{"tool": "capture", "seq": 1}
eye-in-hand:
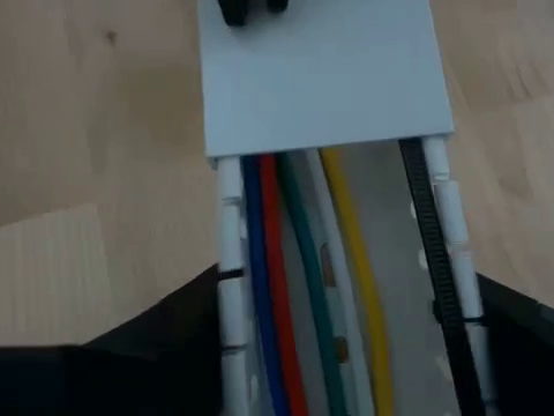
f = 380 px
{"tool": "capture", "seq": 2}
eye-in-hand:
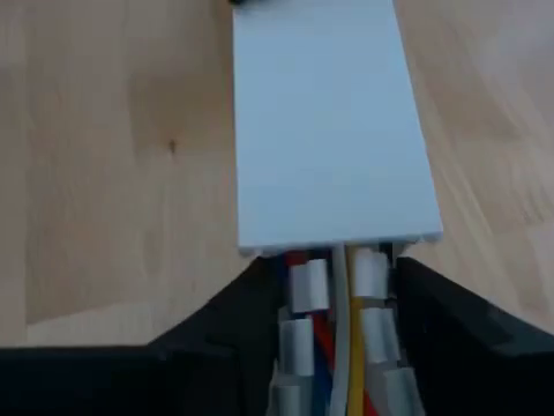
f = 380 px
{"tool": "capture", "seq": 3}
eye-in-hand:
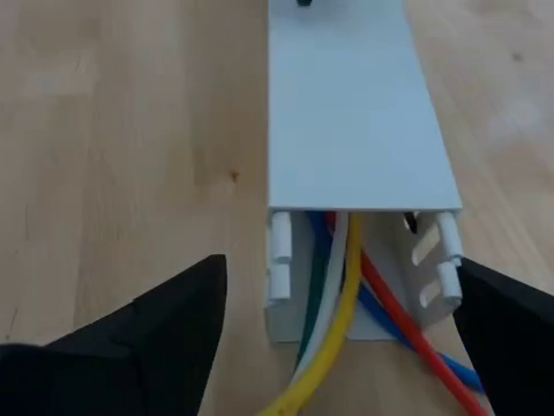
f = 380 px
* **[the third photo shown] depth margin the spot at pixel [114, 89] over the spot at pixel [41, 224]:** 1.5 inches
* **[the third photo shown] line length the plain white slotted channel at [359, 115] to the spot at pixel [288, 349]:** 3.1 inches
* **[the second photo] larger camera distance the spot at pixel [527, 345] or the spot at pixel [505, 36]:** The spot at pixel [505, 36]
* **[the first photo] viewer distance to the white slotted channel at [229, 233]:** 3.1 inches
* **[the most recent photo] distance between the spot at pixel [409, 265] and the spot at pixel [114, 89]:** 6.3 inches
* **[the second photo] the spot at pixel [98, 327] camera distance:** 5.1 inches
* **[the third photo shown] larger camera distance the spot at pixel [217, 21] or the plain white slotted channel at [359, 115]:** The spot at pixel [217, 21]
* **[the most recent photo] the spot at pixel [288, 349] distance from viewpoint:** 4.9 inches
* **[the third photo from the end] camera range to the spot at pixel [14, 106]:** 5.6 inches
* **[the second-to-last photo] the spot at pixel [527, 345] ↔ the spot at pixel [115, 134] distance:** 6.0 inches
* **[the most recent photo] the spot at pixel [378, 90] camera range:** 4.7 inches
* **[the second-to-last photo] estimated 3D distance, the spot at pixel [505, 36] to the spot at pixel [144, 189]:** 6.6 inches
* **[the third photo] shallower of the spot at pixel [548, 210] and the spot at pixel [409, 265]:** The spot at pixel [409, 265]
